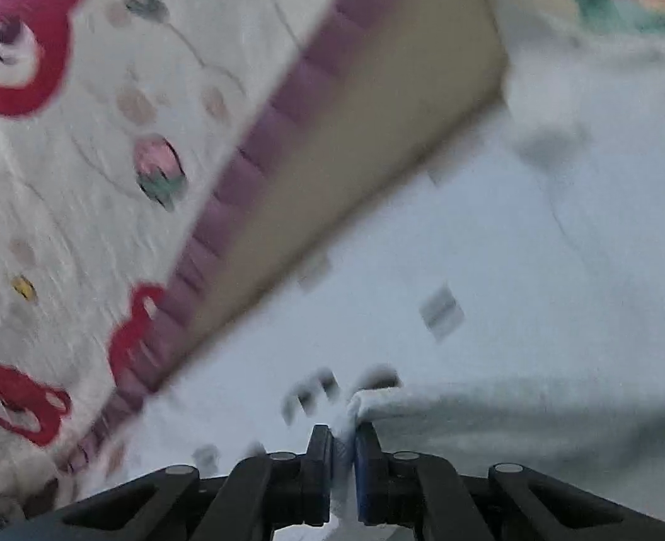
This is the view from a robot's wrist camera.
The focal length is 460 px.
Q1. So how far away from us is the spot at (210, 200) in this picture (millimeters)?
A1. approx. 521 millimeters

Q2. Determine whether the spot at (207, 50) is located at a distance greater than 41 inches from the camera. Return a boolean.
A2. false

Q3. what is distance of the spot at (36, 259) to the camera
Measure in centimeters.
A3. approx. 53.1 centimeters

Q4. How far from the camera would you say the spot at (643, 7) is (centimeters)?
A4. approx. 32.4 centimeters

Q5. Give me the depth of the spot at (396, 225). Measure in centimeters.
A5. approx. 47.3 centimeters

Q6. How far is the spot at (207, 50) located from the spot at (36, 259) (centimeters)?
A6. approx. 34.8 centimeters

